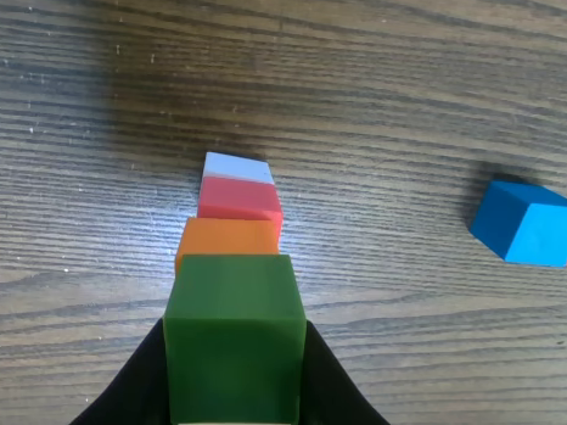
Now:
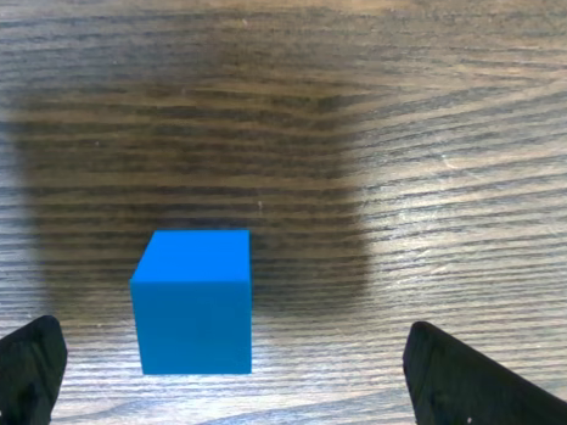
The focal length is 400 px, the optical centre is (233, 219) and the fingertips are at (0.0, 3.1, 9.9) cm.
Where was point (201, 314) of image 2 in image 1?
[554, 229]
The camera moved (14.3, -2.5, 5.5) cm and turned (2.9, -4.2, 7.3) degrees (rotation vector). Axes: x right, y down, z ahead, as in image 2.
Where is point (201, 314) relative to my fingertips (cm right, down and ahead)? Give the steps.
Same point in image 1: (554, 229)
Lens distortion: small
Corrected for the turn = (554, 229) rotated by (-2.9, 4.2, -7.3) degrees = (605, 205)
Parallax in x = 605 − 201 = 404 px
Pixels from centre = 605 − 233 = 372 px
Depth = (focal length × move right − pixels from centre × move ahead) ÷ parallax = (400 × 14.3 − 372 × 5.5) ÷ 404 = (5720 − 2046) ÷ 404 = 3674 ÷ 404 = 9.1 cm
Right of the camera = (x − centre x) × depth ÷ focal length = (201 − 233) × 9.1 ÷ 400 = -0.7 cm
Down from the camera = (y − centre y) × depth ÷ focal length = (314 − 219) × 9.1 ÷ 400 = 2.2 cm
Offset = (right, down, depth) − fingertips = (-0.7, 2.2, 9.1) − (0.0, 3.1, 9.9) = (-0.7, -0.9, -0.8) cm
Between the fingers? maybe
